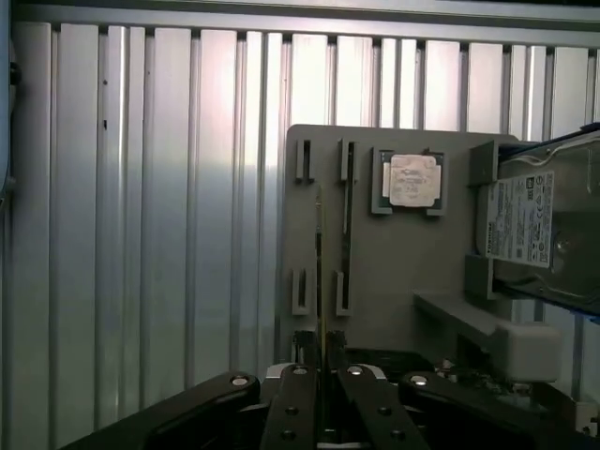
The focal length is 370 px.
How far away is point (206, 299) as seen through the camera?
0.32 metres

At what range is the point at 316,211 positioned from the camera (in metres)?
0.32

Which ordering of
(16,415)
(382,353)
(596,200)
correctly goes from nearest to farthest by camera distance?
(596,200) < (382,353) < (16,415)

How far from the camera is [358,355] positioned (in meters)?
0.29

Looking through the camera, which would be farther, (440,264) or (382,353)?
(440,264)

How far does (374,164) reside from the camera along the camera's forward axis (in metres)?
0.31

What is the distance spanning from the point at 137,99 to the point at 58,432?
298mm

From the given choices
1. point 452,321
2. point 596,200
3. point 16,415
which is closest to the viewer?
point 596,200

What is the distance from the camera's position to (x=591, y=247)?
0.655ft

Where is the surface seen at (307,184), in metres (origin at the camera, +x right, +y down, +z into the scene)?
(0.008, -0.039, 0.320)

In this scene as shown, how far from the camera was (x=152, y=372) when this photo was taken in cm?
32.2

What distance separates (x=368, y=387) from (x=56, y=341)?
1.059 ft

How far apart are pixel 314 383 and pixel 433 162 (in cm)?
25.7

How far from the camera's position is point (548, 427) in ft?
0.26

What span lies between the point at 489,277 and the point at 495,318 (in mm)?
69

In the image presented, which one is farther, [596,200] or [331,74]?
[331,74]

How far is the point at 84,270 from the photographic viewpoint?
319 mm

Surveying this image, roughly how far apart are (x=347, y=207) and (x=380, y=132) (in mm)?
74

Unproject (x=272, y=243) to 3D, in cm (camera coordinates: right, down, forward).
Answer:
(-2.3, 1.2, 32.5)

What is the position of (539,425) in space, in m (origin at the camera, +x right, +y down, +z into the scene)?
(0.052, 0.043, 0.079)

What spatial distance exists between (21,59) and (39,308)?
21.7 centimetres

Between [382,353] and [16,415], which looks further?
[16,415]

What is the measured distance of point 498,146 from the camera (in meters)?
0.29
